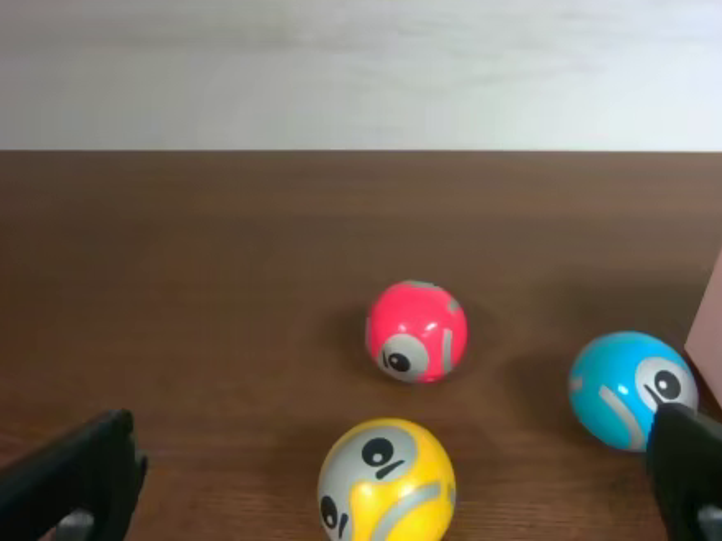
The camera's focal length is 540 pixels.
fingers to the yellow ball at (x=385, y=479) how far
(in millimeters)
121 mm

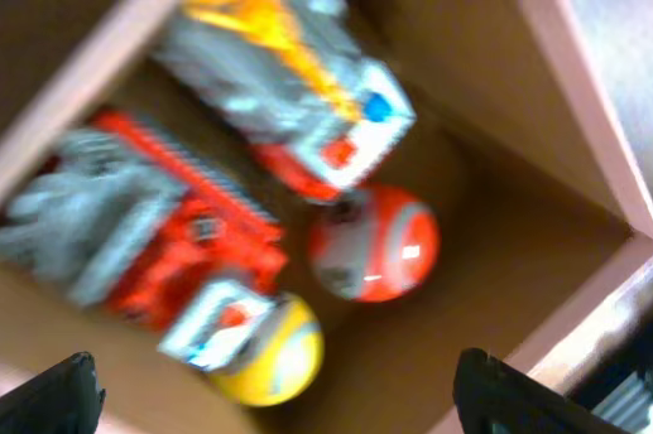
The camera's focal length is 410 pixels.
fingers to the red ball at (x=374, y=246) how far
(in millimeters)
98 mm

